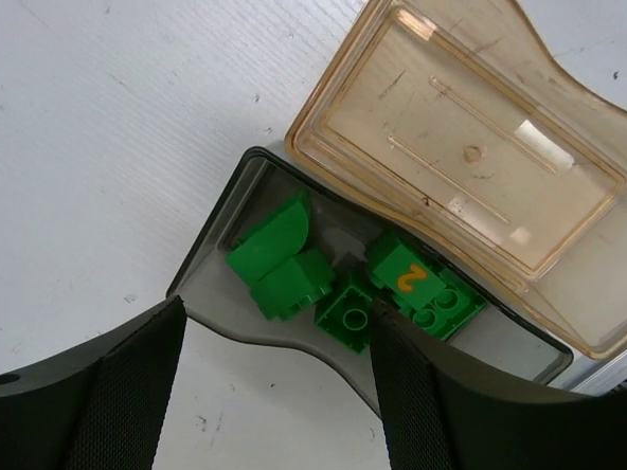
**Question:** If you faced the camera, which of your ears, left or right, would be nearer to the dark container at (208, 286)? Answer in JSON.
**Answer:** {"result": "right"}

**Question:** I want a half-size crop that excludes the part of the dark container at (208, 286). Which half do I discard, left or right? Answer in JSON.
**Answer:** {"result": "left"}

